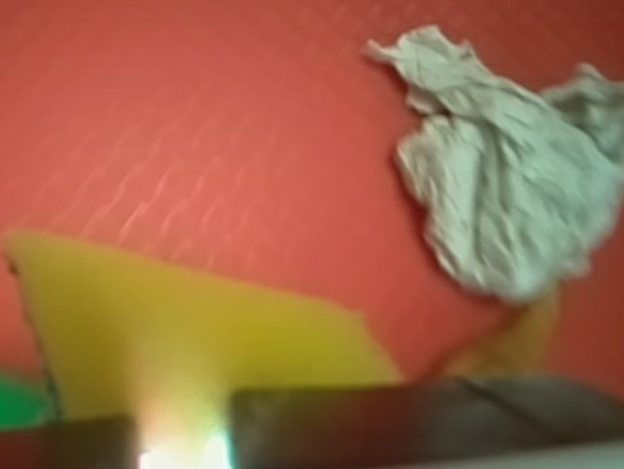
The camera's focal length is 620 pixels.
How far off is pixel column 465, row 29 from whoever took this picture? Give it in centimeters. Around 20.2 cm.
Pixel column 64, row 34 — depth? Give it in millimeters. Its depth is about 168 mm.
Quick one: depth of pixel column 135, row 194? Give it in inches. The camera is 6.7 in from pixel column 135, row 194.
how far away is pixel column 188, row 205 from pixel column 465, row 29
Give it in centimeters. Approximately 10.3 cm.
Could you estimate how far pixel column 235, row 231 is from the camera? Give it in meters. 0.178 m.
